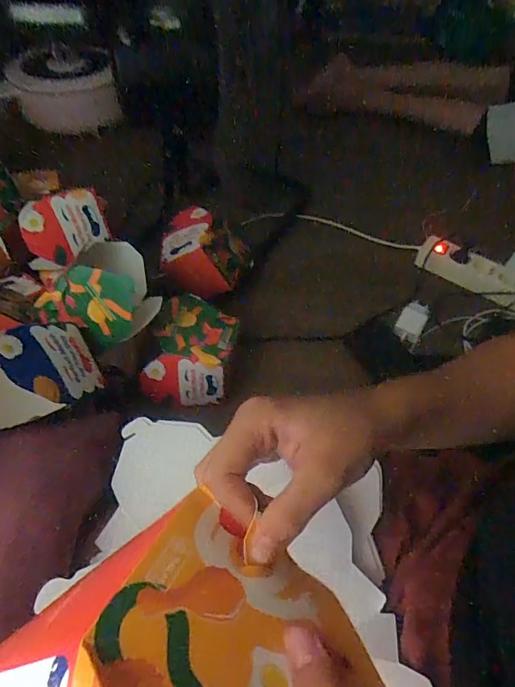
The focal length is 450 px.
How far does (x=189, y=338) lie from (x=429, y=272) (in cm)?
50.0

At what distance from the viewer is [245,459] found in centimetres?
21.9

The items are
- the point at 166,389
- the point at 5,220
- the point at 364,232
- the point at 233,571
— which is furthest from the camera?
the point at 364,232

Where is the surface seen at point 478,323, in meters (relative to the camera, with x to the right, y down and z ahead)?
(0.376, -0.035, 0.763)

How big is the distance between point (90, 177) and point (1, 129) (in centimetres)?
23.4

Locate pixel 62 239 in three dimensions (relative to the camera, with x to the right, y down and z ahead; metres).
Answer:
(-0.275, -0.147, 0.635)

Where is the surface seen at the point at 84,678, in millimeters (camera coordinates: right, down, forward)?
(-54, 105, 141)

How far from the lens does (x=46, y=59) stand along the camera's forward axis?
107.1cm

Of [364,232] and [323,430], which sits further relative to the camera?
[364,232]

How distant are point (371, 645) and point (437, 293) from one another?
65.6cm

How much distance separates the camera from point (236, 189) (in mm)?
1030

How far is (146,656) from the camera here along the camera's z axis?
0.513ft

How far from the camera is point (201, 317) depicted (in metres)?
0.621

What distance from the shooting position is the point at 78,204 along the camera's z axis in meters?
0.638

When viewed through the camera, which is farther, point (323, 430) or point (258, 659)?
point (323, 430)

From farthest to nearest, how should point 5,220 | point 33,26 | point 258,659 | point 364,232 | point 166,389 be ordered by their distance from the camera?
point 33,26 > point 364,232 > point 5,220 > point 166,389 > point 258,659

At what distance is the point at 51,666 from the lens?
0.156 m

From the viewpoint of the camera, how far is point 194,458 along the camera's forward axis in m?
0.441

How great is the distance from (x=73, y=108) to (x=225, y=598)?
46.68 inches

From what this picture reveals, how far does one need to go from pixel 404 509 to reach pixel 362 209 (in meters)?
0.628

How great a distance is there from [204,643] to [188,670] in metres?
0.011

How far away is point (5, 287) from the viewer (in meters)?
0.645

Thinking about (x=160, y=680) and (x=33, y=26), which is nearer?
(x=160, y=680)
